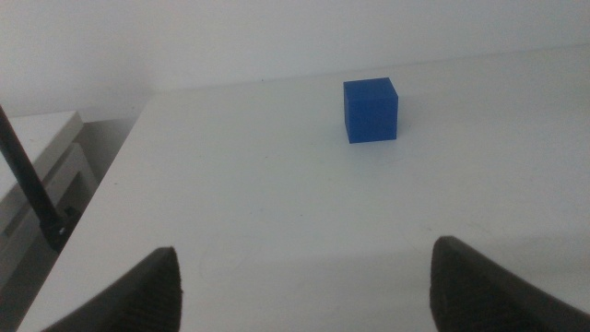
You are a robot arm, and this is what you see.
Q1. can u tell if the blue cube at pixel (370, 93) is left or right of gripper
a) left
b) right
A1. b

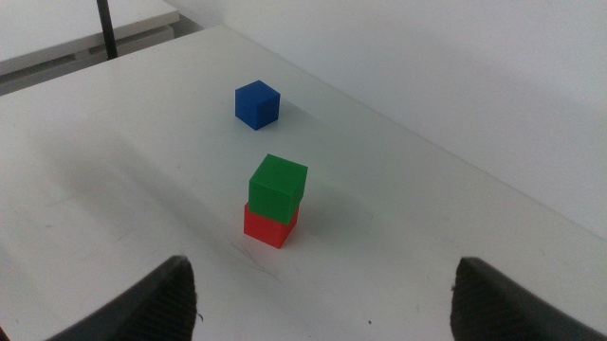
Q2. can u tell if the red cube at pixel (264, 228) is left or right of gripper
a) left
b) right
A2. a

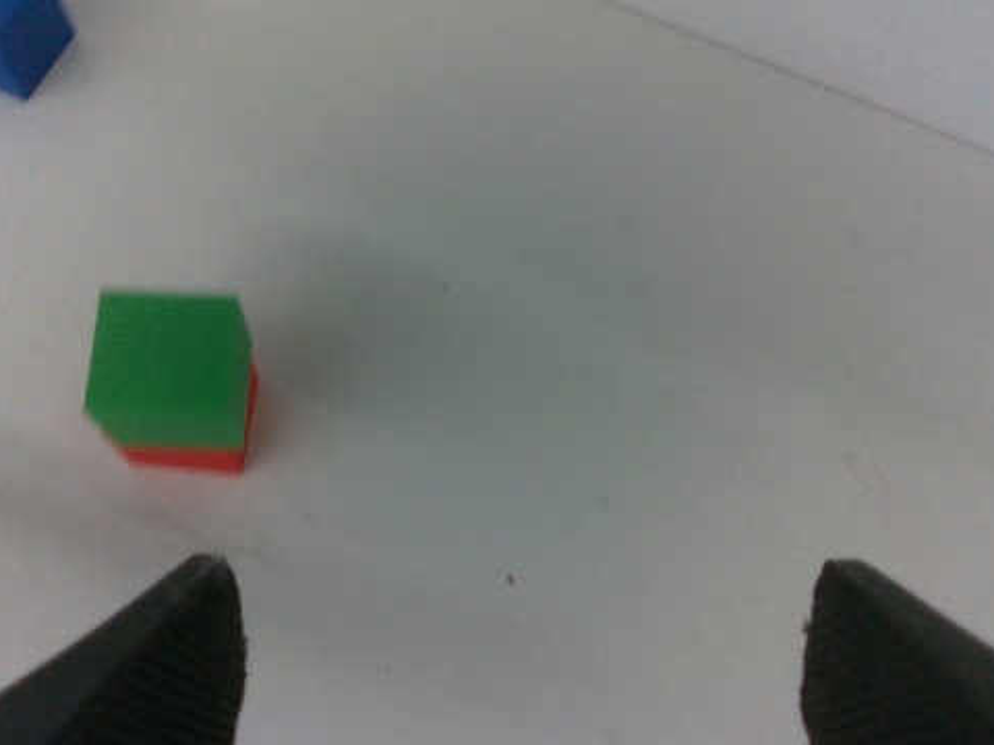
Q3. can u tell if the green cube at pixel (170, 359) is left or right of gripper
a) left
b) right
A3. a

